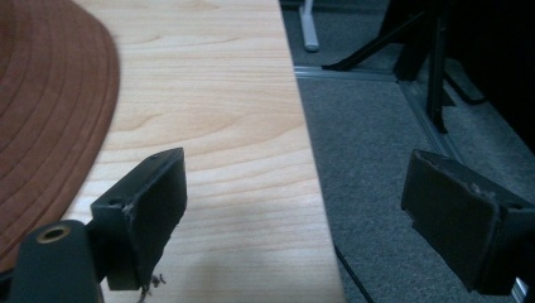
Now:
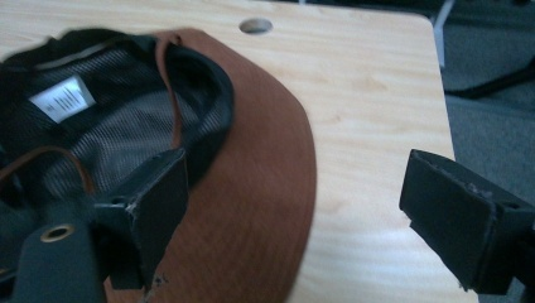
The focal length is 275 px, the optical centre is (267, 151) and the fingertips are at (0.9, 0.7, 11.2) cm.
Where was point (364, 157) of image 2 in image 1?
[186, 68]
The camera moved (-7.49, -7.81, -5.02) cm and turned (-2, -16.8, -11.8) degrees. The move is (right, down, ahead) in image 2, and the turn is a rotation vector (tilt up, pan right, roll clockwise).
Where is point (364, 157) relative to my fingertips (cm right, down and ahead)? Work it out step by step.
Match in image 1: (186, 68)
Lens distortion: small
Without the rotation = (186, 68) rotated by (2, 16.8, 11.8) degrees = (287, 54)
Shift in y = 54 - 157 = -103 px
Pixels from centre = 54 - 151 = -97 px
Depth = (focal length * move down - pixels from centre * move ahead) / shift = (275 * (-7.81) - (-97) * (-5.02)) / (-103) = (-2147.75 - 486.94) / (-103) = -2634.69 / (-103) = 25.6 cm
Right of the camera = (x - centre x) * depth / focal length = (364 - 267) * 25.6 / 275 = 9.0 cm
Down from the camera = (y - centre y) * depth / focal length = (157 - 151) * 25.6 / 275 = 0.6 cm
From the fingertips = (right, down, depth) - fingertips = (9.0, 0.6, 25.6) - (0.9, 0.7, 11.2) = (8.1, -0.1, 14.4) cm
Between the fingers? no
